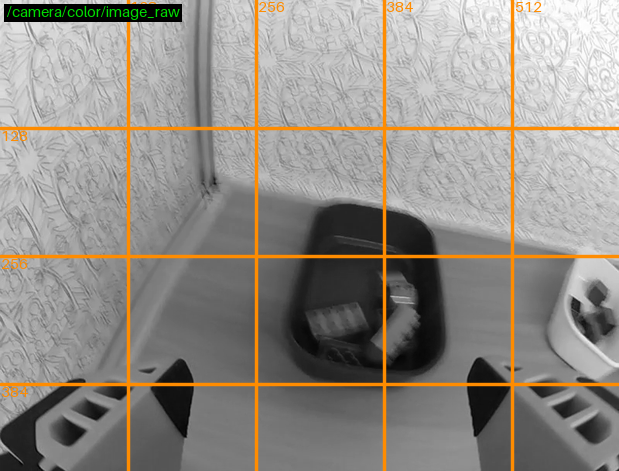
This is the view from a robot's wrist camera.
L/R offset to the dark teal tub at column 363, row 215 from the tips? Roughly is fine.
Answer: 2 inches right
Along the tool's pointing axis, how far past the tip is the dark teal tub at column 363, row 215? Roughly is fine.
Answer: About 13 inches
